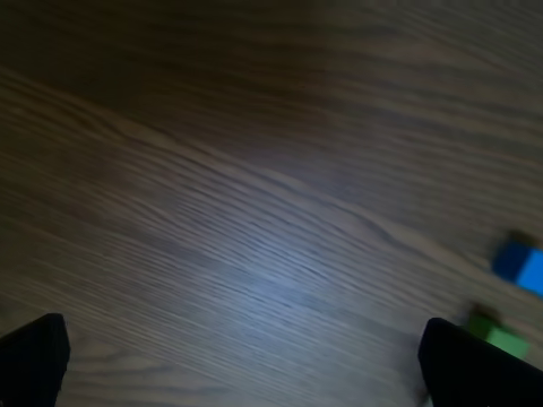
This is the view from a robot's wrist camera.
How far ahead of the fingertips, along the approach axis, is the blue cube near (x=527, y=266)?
Around 13.8 centimeters

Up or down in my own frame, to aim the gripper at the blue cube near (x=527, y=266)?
Down

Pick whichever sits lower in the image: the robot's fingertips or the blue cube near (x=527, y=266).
The robot's fingertips

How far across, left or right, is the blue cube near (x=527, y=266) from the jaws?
Right 18.2 centimeters

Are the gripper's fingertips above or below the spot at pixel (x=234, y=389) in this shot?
Above

